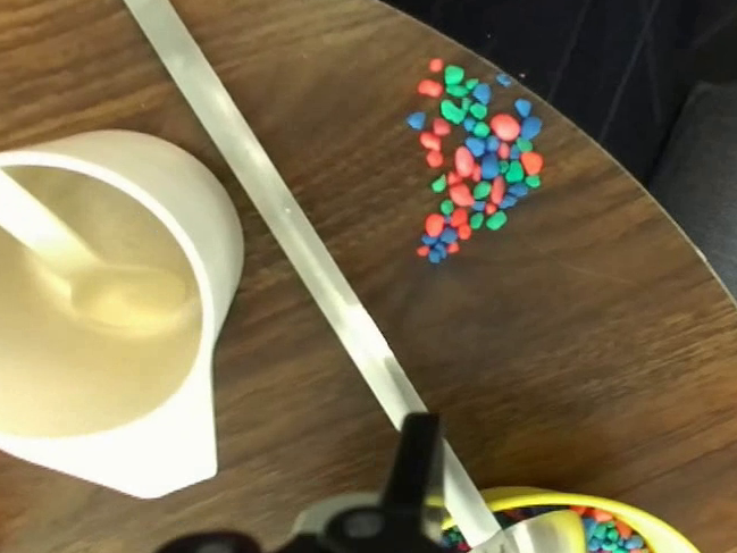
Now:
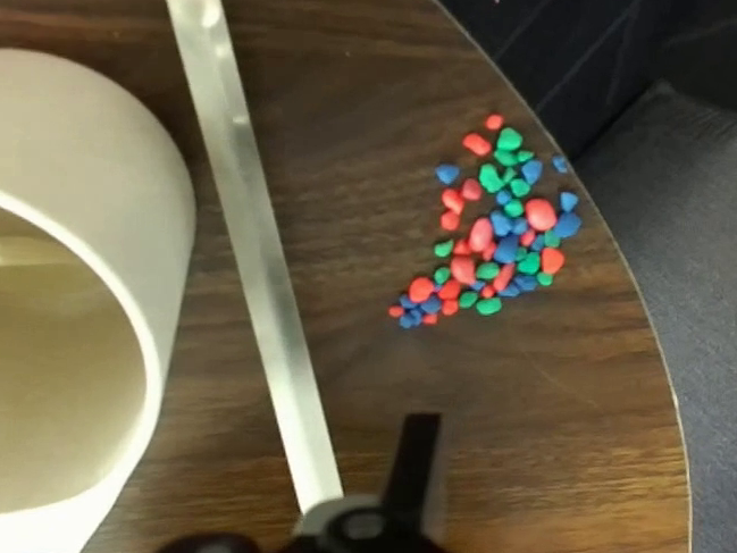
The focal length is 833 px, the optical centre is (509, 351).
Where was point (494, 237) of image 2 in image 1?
[475, 159]
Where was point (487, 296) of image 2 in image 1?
[491, 212]
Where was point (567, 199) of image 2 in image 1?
[521, 105]
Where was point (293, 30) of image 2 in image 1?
[260, 53]
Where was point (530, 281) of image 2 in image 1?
[522, 187]
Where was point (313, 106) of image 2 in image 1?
[296, 105]
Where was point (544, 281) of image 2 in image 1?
[533, 183]
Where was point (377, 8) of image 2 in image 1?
[313, 12]
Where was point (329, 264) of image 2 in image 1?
[356, 228]
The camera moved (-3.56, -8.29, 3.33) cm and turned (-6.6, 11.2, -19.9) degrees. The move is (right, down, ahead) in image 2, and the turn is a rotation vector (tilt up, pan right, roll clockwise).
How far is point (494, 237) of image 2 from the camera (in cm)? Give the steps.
Match in image 1: (475, 159)
Lens distortion: small
Without the rotation = (475, 159) rotated by (6.6, -11.2, 19.9) degrees = (397, 22)
Disparity in y = 22 - 237 = -215 px
Pixels from centre = 22 - 351 = -329 px
Depth = (focal length * move down - pixels from centre * move ahead) / disparity = (833 * (-8.29) - (-329) * 3.33) / (-215) = (-6905.57 - (-1095.57)) / (-215) = -5810 / (-215) = 27.0 cm
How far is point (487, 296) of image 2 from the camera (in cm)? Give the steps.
Match in image 1: (491, 212)
Lens distortion: small
Without the rotation = (491, 212) rotated by (6.6, -11.2, 19.9) degrees = (394, 83)
Disparity in y = 83 - 296 = -213 px
Pixels from centre = 83 - 351 = -268 px
Depth = (focal length * move down - pixels from centre * move ahead) / disparity = (833 * (-8.29) - (-268) * 3.33) / (-213) = (-6905.57 - (-892.44)) / (-213) = -6013.13 / (-213) = 28.2 cm
